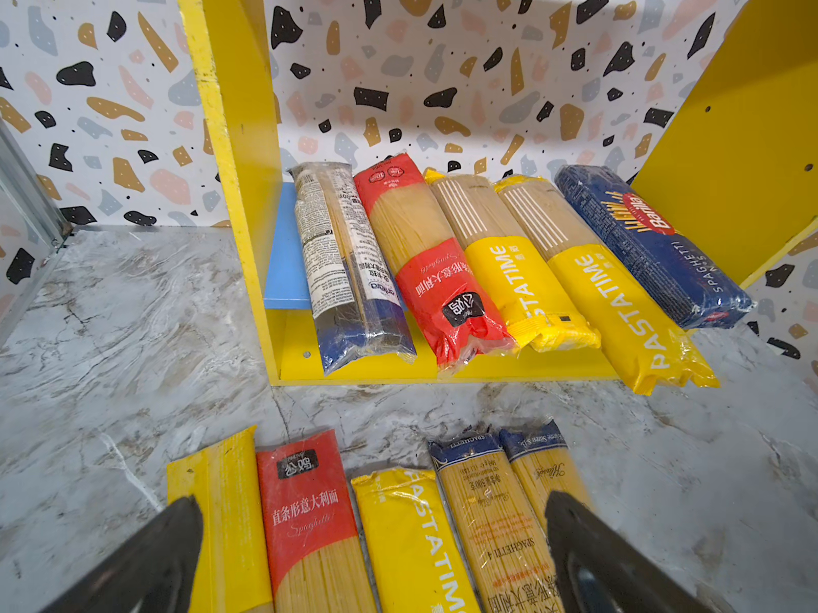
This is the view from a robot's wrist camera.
**A person facing the same way as the camera: which side of the red spaghetti pack at x=459, y=320 is the Barilla pack at x=677, y=273 on for them, right or left?**
right

**If you scanned the image starting at its left edge, which would you reach last, the Barilla pack at x=677, y=273 or the red spaghetti pack at x=459, y=320?**
the Barilla pack

